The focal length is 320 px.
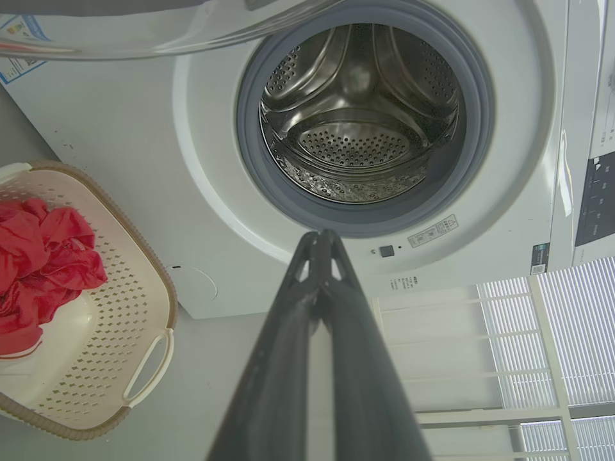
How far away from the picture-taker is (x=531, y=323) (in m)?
1.672

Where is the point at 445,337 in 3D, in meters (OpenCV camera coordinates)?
(0.823, 0.641, 1.856)

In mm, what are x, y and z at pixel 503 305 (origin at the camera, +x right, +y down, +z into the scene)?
(1124, 434, 1748)

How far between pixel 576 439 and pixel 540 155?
6.483 feet

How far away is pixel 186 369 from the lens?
2.372 ft

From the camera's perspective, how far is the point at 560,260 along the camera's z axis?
0.488m

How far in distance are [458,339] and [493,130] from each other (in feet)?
5.732

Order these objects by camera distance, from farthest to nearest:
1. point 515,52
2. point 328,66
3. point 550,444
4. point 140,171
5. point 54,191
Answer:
1. point 550,444
2. point 328,66
3. point 140,171
4. point 54,191
5. point 515,52

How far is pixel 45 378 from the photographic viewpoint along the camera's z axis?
1.473 feet

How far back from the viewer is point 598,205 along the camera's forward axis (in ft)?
1.411

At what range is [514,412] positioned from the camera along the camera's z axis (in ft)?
5.245

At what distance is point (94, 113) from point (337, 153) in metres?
0.556

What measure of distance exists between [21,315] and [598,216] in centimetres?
77.4

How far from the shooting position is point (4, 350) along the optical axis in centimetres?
36.7

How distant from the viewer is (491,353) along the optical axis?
5.656 feet

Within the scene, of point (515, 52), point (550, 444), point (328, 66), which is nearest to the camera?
point (515, 52)

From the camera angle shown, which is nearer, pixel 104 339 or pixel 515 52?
pixel 515 52

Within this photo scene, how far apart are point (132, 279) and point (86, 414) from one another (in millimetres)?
191

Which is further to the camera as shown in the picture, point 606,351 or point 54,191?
point 606,351

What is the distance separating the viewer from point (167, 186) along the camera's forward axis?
50.2 cm

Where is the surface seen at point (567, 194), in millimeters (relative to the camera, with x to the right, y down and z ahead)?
(371, -51, 421)

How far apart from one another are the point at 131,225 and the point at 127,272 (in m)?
0.090

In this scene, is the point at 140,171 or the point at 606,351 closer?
the point at 140,171
